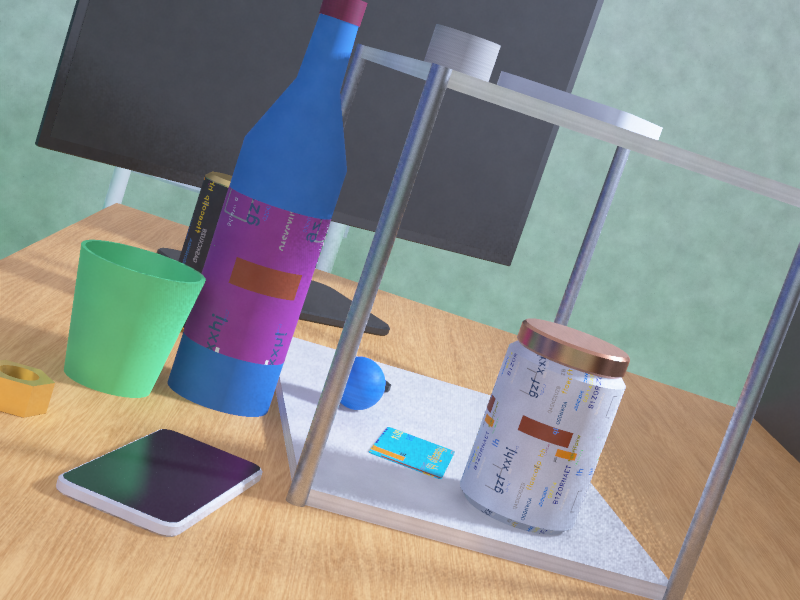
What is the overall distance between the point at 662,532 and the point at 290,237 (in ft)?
1.196

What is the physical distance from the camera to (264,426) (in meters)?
0.966

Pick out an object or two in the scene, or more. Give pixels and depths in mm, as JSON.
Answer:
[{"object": "jar", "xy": [544, 427], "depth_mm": 876}, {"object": "phone", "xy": [160, 481], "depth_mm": 764}]

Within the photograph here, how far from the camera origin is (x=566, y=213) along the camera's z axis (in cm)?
395.3

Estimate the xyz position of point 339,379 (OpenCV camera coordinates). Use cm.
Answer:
(-3.6, 4.7, 81.2)

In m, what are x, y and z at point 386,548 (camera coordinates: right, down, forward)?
(-0.008, 0.146, 0.805)

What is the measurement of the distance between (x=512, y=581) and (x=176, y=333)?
11.22 inches

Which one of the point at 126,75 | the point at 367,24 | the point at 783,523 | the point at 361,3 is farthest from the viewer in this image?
the point at 367,24

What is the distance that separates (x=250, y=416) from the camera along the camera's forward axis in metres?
0.977

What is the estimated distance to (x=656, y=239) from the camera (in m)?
3.993

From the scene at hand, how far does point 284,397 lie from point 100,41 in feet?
1.432

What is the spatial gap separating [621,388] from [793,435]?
73.8 cm

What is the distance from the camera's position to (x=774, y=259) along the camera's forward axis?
4038 mm

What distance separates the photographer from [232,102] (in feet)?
4.414

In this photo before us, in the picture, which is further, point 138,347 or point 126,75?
point 126,75

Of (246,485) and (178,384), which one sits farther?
(178,384)

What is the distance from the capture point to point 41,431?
2.638 feet

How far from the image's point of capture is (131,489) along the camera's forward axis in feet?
2.420
